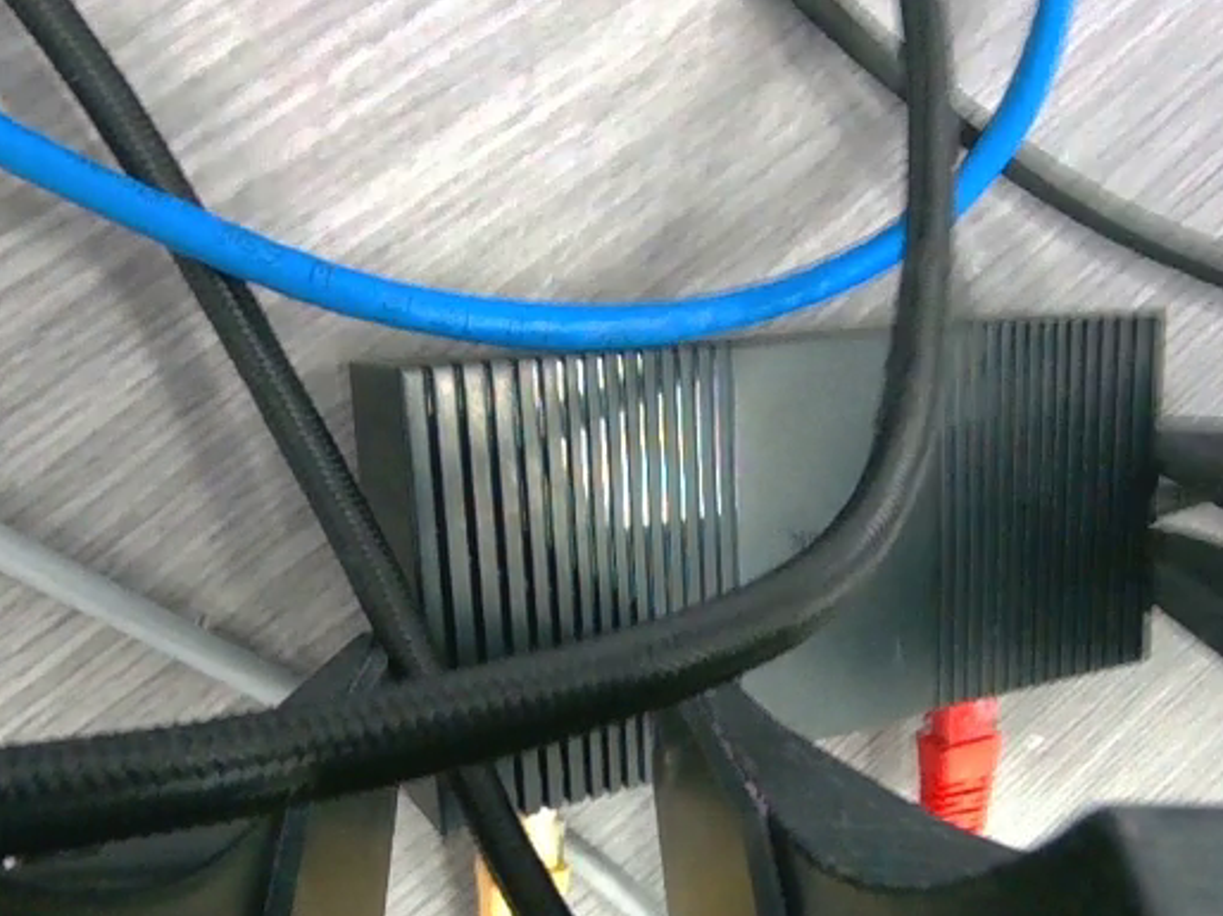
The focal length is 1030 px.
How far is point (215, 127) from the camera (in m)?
0.147
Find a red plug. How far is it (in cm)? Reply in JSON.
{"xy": [941, 762], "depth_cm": 19.3}
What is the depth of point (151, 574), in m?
0.154
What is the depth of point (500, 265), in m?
0.164
